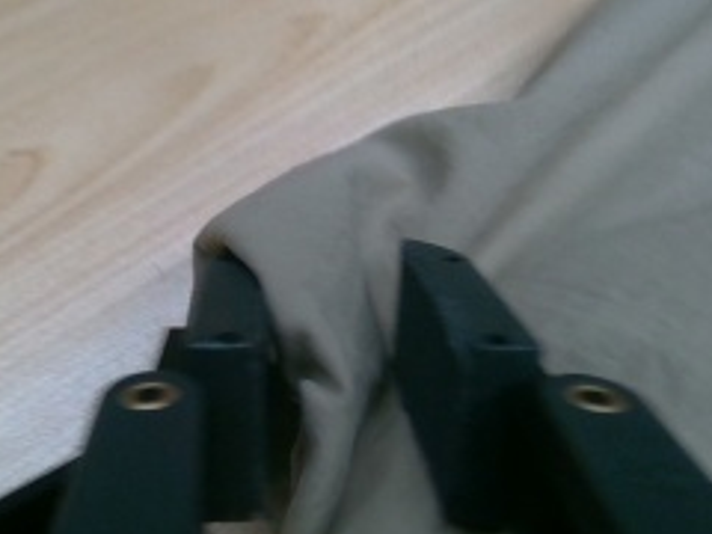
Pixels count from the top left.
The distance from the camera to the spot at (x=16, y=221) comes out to 14.3 cm.
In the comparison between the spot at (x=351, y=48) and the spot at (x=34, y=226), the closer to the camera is the spot at (x=34, y=226).
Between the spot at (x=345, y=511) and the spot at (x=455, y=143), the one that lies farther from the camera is the spot at (x=455, y=143).
